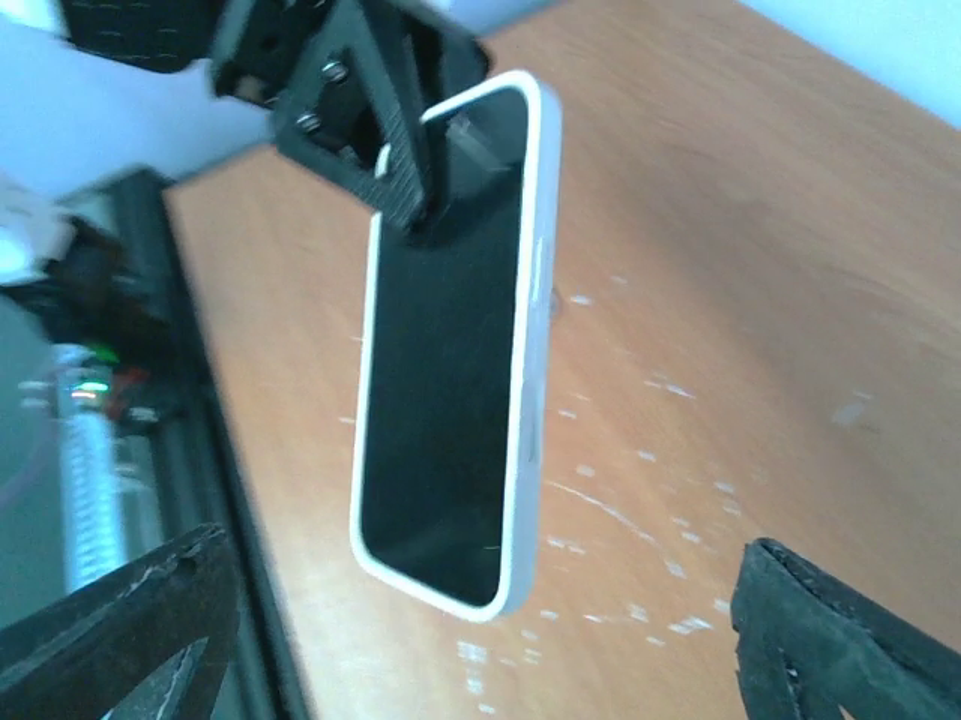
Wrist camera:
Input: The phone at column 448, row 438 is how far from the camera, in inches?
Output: 6.8 in
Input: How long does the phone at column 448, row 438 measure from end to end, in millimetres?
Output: 149 mm
